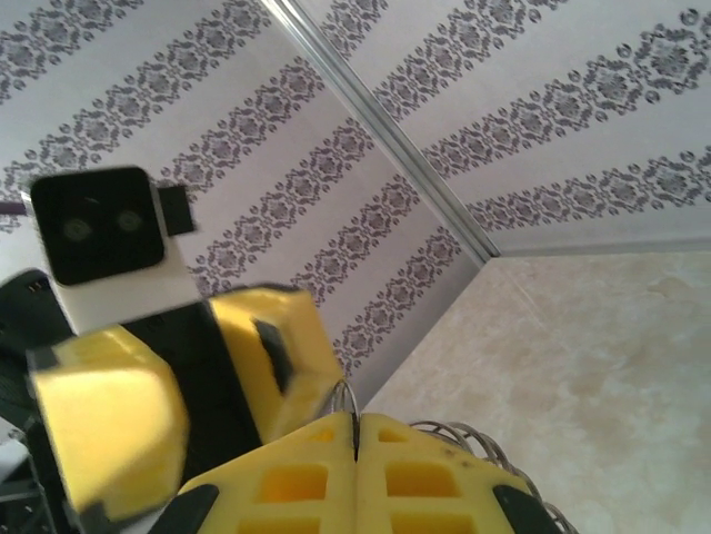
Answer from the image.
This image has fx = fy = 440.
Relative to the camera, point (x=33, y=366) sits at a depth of 11.2cm.
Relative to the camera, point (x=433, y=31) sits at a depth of 57.7cm.
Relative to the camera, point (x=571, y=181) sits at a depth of 59.8cm.
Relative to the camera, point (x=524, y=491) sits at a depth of 6.2cm.
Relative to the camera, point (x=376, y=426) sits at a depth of 8.3cm.
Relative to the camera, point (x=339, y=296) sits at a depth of 79.0cm.
